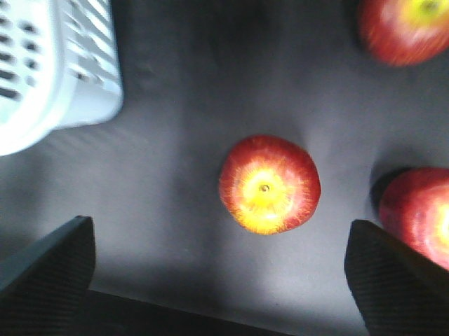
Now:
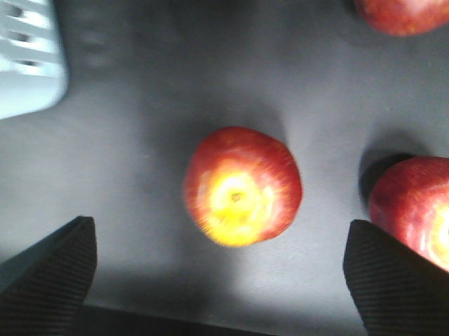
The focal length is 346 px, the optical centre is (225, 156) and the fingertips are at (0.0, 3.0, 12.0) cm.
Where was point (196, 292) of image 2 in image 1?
[221, 289]
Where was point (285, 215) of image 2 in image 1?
[305, 205]
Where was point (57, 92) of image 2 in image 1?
[115, 107]
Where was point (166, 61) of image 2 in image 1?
[205, 86]
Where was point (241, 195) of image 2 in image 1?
[269, 186]
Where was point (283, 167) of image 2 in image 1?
[304, 164]
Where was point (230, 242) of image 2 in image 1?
[258, 228]
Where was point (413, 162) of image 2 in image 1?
[417, 170]
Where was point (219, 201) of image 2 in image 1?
[251, 190]
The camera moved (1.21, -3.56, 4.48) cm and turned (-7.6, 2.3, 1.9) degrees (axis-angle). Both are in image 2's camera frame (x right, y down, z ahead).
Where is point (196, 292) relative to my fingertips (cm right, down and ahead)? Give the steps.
Match in image 1: (221, 289)
Lens distortion: small
With the camera's turn undone = (221, 289) rotated by (7.6, -2.3, -1.9) degrees = (211, 239)
Disparity in y = 239 - 292 = -53 px
Pixels from centre = 239 - 156 = 83 px
Depth = (focal length · move down - pixels from centre · move ahead) / disparity = (346 · (-3.56) - 83 · 4.48) / (-53) = (-1231.76 - 371.84) / (-53) = -1603.6 / (-53) = 30.3 cm
Right of the camera = (x - centre x) · depth / focal length = (196 - 225) · 30.3 / 346 = -2.5 cm
Down from the camera = (y - centre y) · depth / focal length = (292 - 156) · 30.3 / 346 = 11.9 cm
From the fingertips = (right, down, depth) - fingertips = (-2.5, 11.9, 30.3) - (0.0, 3.0, 12.0) = (-2.5, 8.9, 18.3) cm
Between the fingers? no
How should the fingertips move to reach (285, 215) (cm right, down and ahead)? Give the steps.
Match in image 1: (305, 205)
Lens distortion: small
With the camera's turn undone = (305, 205) rotated by (7.6, -2.3, -1.9) degrees = (291, 156)
Disparity in y = 156 - 215 = -59 px
Pixels from centre = 156 - 156 = 0 px
Depth = (focal length · move down - pixels from centre · move ahead) / disparity = (346 · (-3.56) - 0 · 4.48) / (-59) = (-1231.76 - 0) / (-59) = -1231.76 / (-59) = 20.9 cm
Right of the camera = (x - centre x) · depth / focal length = (285 - 225) · 20.9 / 346 = 3.6 cm
Down from the camera = (y - centre y) · depth / focal length = (215 - 156) · 20.9 / 346 = 3.6 cm
From the fingertips = (right, down, depth) - fingertips = (3.6, 3.6, 20.9) - (0.0, 3.0, 12.0) = (3.6, 0.6, 8.9) cm
Between the fingers? no
